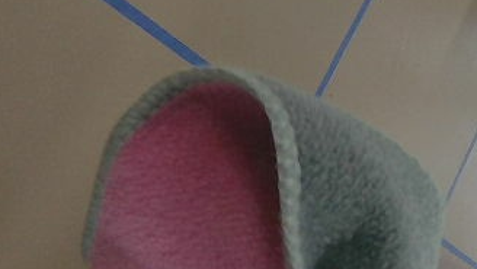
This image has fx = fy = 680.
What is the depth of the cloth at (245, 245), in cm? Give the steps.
Actual size ≈ 10.6 cm
Endpoints: (85, 245), (438, 245)
Size in pixels = 438 − 85 = 353 px
Depth = focal length × actual size / size in pixels = 680 × 10.6 / 353 = 20.4 cm
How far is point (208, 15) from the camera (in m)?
0.573
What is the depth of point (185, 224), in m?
0.194
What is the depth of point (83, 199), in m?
0.523
